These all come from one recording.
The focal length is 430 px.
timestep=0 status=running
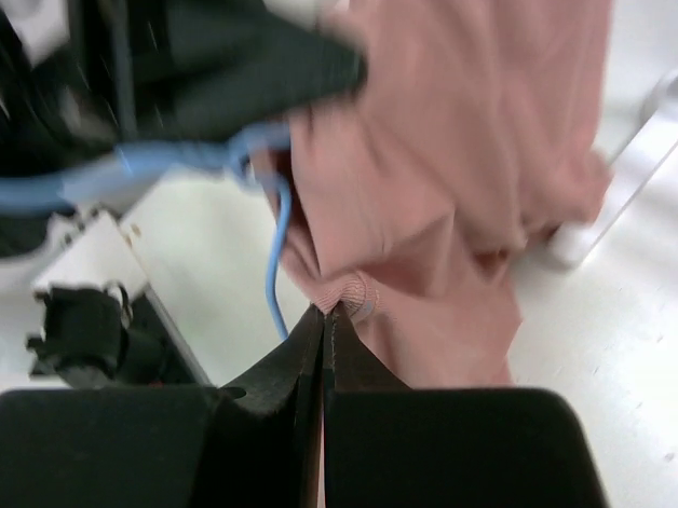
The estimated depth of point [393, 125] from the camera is 14 cm.
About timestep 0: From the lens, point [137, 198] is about 71 cm away.
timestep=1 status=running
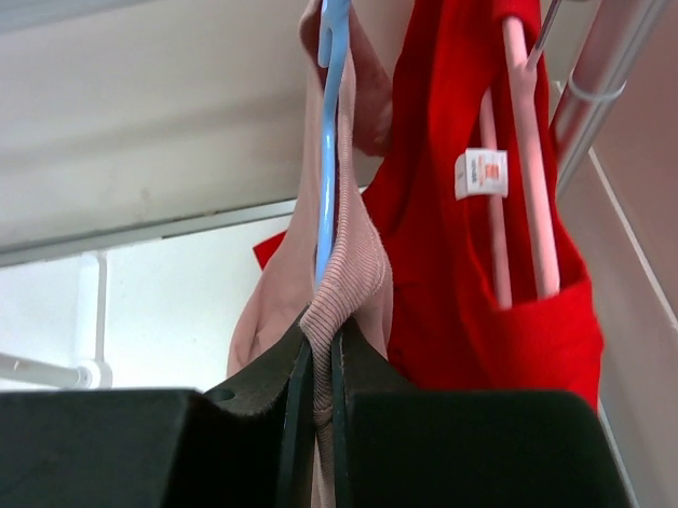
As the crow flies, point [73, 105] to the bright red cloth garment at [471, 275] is 46 cm.
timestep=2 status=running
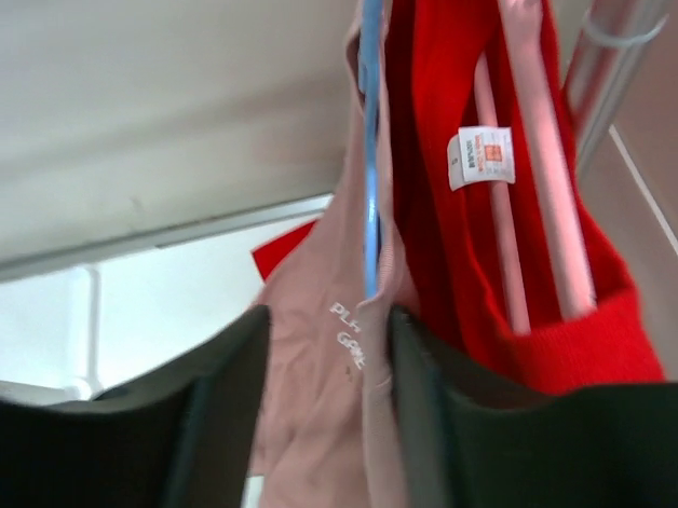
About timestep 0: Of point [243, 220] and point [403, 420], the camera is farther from point [243, 220].
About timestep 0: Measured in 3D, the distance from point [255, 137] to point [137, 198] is 64 cm.
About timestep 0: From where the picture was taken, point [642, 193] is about 36 cm away.
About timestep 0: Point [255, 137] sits 15 cm from the camera.
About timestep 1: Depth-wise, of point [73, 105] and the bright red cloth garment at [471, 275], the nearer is the bright red cloth garment at [471, 275].
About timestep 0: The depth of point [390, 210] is 15 cm.
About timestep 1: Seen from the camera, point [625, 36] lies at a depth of 15 cm.
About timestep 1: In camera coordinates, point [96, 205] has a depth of 62 cm.
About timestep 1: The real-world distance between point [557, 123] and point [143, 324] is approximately 57 cm.
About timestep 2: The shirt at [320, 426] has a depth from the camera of 44 cm.
